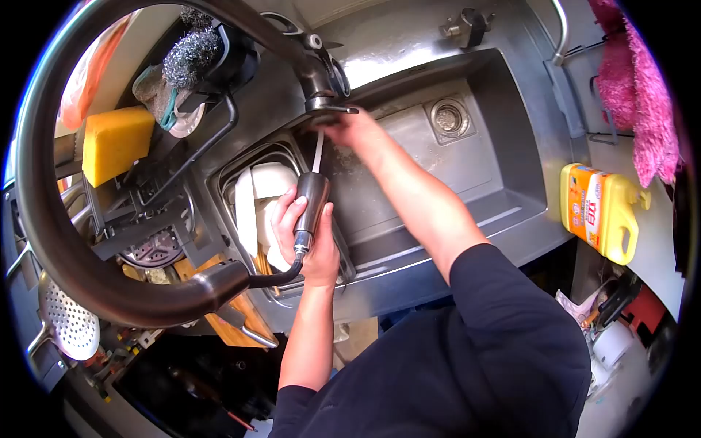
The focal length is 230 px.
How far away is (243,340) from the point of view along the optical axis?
1.897ft

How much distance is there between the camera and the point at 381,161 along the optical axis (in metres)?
0.357

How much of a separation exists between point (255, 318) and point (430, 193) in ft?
1.782

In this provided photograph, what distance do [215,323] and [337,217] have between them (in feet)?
1.765

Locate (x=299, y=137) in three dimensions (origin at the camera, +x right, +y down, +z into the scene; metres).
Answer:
(-0.111, -0.194, 0.489)

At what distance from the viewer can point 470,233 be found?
0.293m

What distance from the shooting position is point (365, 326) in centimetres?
139.3

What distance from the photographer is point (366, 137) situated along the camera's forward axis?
37.1 cm

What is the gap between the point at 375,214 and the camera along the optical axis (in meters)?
0.610

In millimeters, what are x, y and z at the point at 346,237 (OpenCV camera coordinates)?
(-3, 47, 646)

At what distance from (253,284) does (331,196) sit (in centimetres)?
49.4

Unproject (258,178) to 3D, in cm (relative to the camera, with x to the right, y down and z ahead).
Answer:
(-16.6, -8.1, 39.4)

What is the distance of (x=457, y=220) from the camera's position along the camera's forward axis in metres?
0.300

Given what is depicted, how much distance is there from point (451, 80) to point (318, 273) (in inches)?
22.76

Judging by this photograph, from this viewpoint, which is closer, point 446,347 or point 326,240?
point 446,347

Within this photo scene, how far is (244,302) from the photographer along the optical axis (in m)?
0.534

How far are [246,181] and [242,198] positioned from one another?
32mm

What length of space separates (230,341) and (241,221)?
19.57 inches

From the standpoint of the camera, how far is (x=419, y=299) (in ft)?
1.493
